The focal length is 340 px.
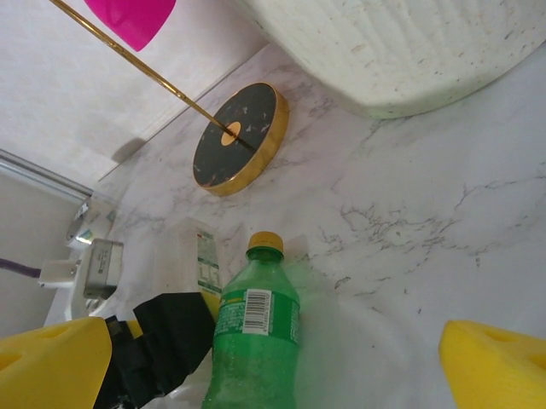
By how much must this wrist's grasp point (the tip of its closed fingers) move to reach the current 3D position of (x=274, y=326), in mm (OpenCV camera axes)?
(0, 45, 133)

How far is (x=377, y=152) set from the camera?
27.8 cm

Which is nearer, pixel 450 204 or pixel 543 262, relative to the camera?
pixel 543 262

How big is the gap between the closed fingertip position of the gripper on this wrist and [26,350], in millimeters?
58

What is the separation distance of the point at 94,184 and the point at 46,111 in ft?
0.823

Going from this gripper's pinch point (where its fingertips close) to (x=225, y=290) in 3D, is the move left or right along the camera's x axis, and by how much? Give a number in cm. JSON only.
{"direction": "left", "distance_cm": 3.6}

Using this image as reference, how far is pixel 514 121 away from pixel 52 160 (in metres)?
0.885

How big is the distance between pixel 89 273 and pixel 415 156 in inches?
10.47

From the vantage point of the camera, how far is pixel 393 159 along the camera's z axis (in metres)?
0.264

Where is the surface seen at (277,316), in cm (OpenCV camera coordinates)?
(0.3, 7.5, 23.1)

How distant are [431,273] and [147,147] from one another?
62.1cm

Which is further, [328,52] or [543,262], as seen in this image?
[328,52]

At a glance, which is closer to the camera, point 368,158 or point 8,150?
point 368,158

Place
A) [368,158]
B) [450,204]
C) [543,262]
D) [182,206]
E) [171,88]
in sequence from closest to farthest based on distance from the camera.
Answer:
[543,262] → [450,204] → [368,158] → [171,88] → [182,206]

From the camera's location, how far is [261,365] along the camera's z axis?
211 mm

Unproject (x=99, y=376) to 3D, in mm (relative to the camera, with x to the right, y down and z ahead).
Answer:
(-47, 46, 90)

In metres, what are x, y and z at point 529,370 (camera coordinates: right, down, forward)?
(0.049, 0.031, 0.064)

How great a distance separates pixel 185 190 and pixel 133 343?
11.46 inches

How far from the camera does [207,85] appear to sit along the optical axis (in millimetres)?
589

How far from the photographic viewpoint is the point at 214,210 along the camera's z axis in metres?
0.413

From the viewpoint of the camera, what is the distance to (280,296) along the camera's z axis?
0.786 ft

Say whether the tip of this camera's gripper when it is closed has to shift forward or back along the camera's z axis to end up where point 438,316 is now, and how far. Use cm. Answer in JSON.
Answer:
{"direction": "forward", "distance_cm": 10.3}

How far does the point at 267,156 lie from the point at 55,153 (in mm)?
632

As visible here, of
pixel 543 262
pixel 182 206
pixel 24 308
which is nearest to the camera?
pixel 543 262

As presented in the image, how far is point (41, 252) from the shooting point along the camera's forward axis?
2.549 ft

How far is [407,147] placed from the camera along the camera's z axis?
0.260m

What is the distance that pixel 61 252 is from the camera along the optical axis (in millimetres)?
809
